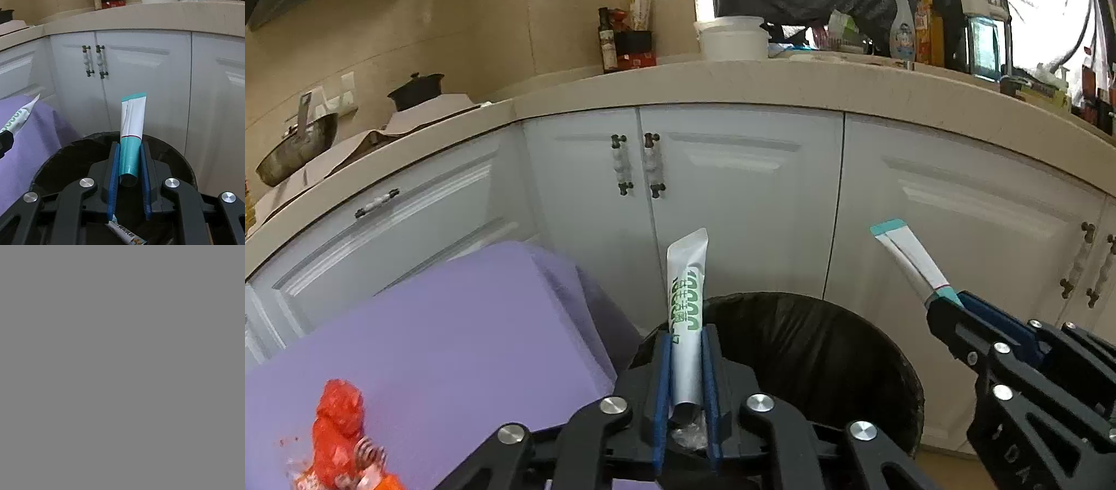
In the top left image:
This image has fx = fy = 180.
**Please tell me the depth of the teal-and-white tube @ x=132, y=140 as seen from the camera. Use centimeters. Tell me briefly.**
About 12.2 centimetres.

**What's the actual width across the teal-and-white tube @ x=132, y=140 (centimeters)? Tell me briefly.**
It measures about 1.5 centimetres.

